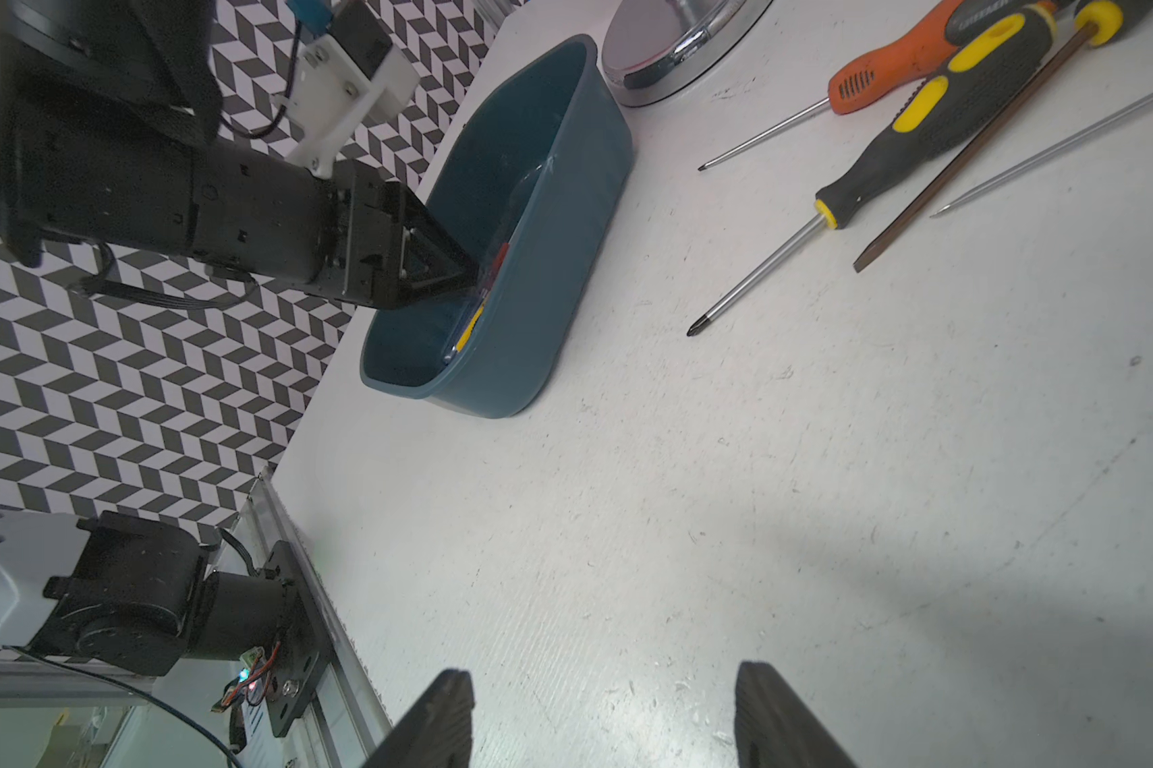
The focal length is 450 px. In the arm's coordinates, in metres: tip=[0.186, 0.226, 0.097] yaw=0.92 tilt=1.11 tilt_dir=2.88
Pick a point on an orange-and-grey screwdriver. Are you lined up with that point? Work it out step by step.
Orange-and-grey screwdriver: pixel (898, 63)
Where the gripper would land if it went straight down: (732, 687)
Gap right in the picture: about 0.113 m
Gap up in the picture: about 0.214 m
Picture right, in the arm's axes = (cos(yaw), sin(yaw)) = (cos(0.92), sin(0.92)) = (0.606, 0.796)
Picture up, in the arm's axes = (-sin(yaw), cos(yaw)) = (-0.796, 0.606)
Move = gap right * picture right + gap up * picture up = 0.113 * (0.606, 0.796) + 0.214 * (-0.796, 0.606) = (-0.102, 0.220) m
New position = tip + move = (0.186, 0.226) + (-0.102, 0.220) = (0.084, 0.446) m
Distance to move = sqrt((-0.102)^2 + 0.220^2) = 0.242 m
Lined up (within 0.02 m)? 0.242 >= 0.02, so no
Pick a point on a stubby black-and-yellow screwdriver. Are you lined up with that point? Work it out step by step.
Stubby black-and-yellow screwdriver: pixel (993, 65)
Where the gripper would land if it went straight down: (732, 687)
Gap right in the picture: about 0.130 m
Gap up in the picture: about 0.173 m
Picture right, in the arm's axes = (cos(yaw), sin(yaw)) = (cos(0.92), sin(0.92)) = (0.606, 0.796)
Picture up, in the arm's axes = (-sin(yaw), cos(yaw)) = (-0.796, 0.606)
Move = gap right * picture right + gap up * picture up = 0.130 * (0.606, 0.796) + 0.173 * (-0.796, 0.606) = (-0.059, 0.208) m
New position = tip + move = (0.186, 0.226) + (-0.059, 0.208) = (0.127, 0.434) m
Distance to move = sqrt((-0.059)^2 + 0.208^2) = 0.216 m
Lined up (within 0.02 m)? 0.216 >= 0.02, so no
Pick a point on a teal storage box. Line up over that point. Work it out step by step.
Teal storage box: pixel (521, 147)
Where the gripper would land if it went straight down: (732, 687)
Gap right in the picture: about -0.103 m
Gap up in the picture: about 0.360 m
Picture right, in the arm's axes = (cos(yaw), sin(yaw)) = (cos(0.92), sin(0.92)) = (0.606, 0.796)
Picture up, in the arm's axes = (-sin(yaw), cos(yaw)) = (-0.796, 0.606)
Move = gap right * picture right + gap up * picture up = -0.103 * (0.606, 0.796) + 0.360 * (-0.796, 0.606) = (-0.349, 0.136) m
New position = tip + move = (0.186, 0.226) + (-0.349, 0.136) = (-0.163, 0.362) m
Distance to move = sqrt((-0.349)^2 + 0.136^2) = 0.375 m
Lined up already (within 0.02 m)? 0.375 >= 0.02, so no
